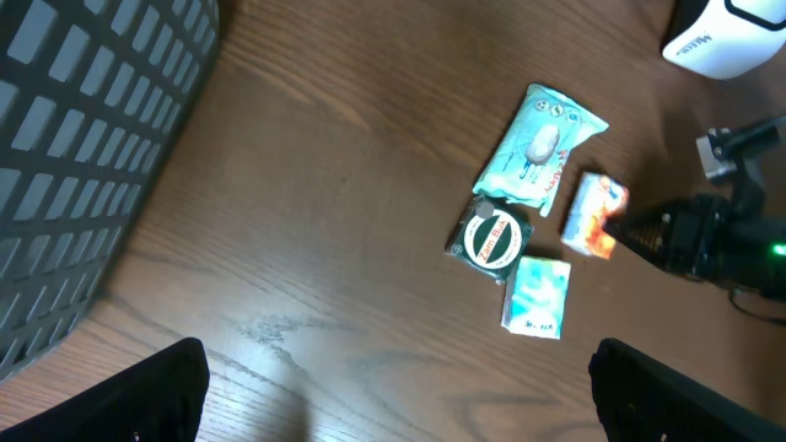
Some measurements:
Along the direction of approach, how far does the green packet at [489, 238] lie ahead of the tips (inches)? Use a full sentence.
The approach depth from the fingertips to the green packet at [489, 238] is about 10.3 inches.
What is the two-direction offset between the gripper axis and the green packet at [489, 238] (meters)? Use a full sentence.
To line the gripper up with the green packet at [489, 238] in its own frame, it should move 0.088 meters right and 0.108 meters down.
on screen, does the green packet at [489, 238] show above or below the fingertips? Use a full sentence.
The green packet at [489, 238] appears above the fingertips in the image.
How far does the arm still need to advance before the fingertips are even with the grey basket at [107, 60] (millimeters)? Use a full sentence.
The axial distance from the jaws to the grey basket at [107, 60] is 158 millimeters.
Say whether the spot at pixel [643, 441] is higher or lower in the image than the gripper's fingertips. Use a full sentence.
In the image, the spot at pixel [643, 441] appears lower than the gripper's fingertips.
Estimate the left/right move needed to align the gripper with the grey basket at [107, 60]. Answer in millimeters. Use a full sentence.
The TCP must translate sideways to align with the grey basket at [107, 60], by 156 millimeters left.
